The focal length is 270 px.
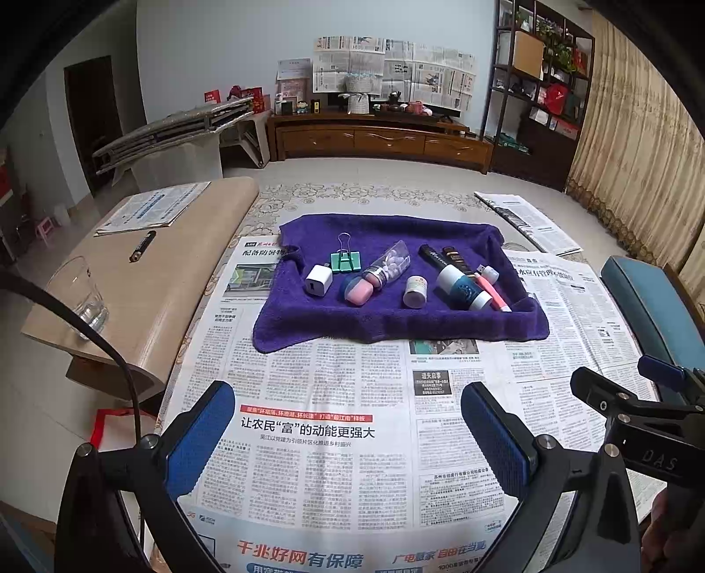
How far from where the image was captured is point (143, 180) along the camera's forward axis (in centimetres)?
117.7

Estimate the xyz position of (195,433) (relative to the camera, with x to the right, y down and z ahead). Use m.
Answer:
(-0.052, 0.043, 0.074)

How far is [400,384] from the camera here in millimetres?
274

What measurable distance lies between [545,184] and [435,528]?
2995 mm

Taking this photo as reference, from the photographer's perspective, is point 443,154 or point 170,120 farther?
point 443,154

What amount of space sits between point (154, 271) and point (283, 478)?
0.329 m

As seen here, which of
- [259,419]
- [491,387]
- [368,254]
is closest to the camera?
[259,419]

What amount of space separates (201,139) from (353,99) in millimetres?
1180

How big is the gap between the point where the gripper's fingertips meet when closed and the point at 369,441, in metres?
0.140

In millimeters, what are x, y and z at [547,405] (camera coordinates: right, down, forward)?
(240, 119, 246)

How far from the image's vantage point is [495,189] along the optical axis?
1.727 meters

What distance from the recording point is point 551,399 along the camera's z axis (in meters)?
0.251

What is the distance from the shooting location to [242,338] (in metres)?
0.308

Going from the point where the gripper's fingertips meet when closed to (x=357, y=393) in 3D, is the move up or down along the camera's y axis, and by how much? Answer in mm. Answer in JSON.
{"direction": "down", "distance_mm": 54}

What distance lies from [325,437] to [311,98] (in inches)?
93.69

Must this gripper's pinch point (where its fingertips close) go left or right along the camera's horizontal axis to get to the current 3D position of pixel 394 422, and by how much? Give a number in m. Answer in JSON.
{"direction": "right", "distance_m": 0.046}

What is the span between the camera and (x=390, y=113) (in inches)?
64.26

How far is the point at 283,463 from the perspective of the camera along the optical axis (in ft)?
0.708

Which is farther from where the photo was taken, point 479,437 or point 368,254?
point 368,254

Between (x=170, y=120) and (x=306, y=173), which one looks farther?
(x=306, y=173)

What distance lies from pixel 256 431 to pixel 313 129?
6.924 ft

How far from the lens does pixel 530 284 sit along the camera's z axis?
387mm

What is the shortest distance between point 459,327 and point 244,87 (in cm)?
261.0

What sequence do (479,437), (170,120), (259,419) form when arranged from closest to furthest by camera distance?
(479,437)
(259,419)
(170,120)

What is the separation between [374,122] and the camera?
5.701 feet

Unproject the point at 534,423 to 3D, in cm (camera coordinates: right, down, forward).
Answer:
(21.1, 13.2, 23.4)

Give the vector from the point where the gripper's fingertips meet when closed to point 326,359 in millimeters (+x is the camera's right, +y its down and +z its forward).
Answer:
(-24, 23, 163)
